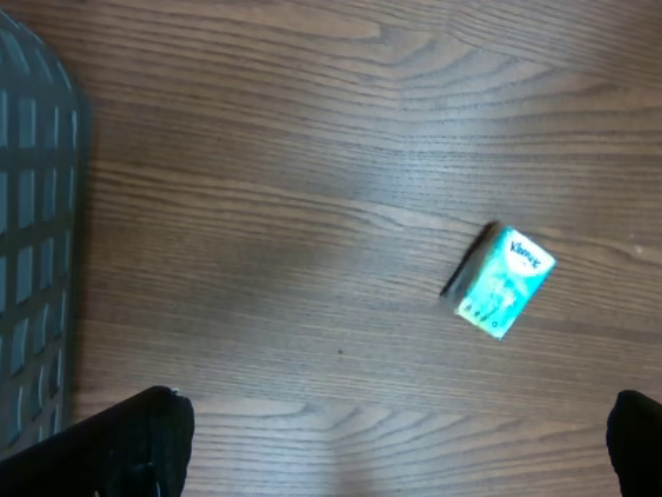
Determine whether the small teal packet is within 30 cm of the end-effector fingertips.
Yes
